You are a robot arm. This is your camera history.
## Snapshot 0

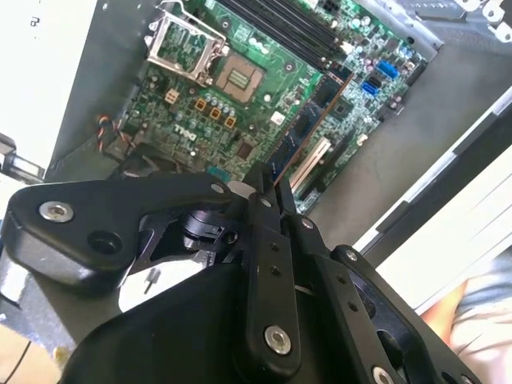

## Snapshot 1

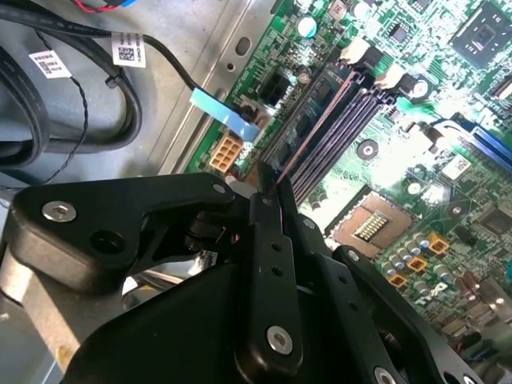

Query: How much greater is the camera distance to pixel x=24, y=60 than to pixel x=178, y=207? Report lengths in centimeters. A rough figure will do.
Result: 7
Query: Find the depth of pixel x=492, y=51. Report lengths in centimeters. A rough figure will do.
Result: 15
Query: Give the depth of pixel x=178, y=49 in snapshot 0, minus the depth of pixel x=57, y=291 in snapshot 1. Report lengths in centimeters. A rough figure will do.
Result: 26
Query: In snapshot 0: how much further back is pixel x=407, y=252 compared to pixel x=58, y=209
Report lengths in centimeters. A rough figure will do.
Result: 40
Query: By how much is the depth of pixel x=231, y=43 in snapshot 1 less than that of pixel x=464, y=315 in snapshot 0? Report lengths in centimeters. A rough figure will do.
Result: 61
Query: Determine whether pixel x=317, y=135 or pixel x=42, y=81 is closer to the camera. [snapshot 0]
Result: pixel x=42, y=81
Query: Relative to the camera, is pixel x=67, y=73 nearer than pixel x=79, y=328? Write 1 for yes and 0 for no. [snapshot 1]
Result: 0
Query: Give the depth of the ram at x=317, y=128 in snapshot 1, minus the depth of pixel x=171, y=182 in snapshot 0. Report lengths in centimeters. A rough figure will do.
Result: 6
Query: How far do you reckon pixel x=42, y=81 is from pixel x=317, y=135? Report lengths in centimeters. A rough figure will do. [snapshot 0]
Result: 26
